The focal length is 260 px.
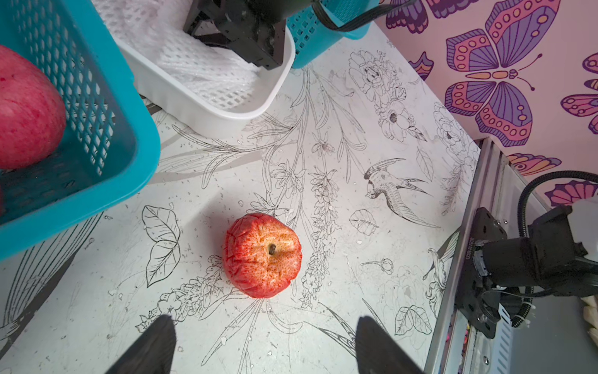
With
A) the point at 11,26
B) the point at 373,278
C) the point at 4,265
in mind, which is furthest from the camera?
the point at 373,278

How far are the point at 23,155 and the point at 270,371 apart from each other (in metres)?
0.26

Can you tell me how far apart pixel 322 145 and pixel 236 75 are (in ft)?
0.51

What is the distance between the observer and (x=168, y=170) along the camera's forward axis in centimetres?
24.3

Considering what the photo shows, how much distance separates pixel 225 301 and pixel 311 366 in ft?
0.35

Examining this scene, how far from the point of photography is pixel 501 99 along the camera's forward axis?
0.59 metres

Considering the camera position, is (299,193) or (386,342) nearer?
(386,342)

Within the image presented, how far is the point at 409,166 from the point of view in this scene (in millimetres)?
454

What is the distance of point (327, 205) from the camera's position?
33.6 cm

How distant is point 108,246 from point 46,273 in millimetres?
42

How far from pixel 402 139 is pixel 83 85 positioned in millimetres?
444

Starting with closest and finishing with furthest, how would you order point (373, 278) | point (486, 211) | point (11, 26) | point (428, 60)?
point (11, 26) → point (373, 278) → point (486, 211) → point (428, 60)

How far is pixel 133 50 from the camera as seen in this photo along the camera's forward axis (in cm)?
19.4

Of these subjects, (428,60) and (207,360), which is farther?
(428,60)

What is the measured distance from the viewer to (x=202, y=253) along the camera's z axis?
23.7cm

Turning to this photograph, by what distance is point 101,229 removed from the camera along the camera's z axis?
0.653 ft

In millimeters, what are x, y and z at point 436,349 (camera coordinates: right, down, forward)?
(169, 191, 354)

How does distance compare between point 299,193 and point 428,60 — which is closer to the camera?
point 299,193

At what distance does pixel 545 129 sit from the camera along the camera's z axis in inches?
23.19

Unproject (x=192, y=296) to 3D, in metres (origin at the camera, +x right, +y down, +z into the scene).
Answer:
(-0.095, 0.091, 0.221)

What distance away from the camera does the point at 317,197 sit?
13.07 inches

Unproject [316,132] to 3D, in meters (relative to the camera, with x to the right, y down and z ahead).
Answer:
(0.022, -0.071, 0.367)
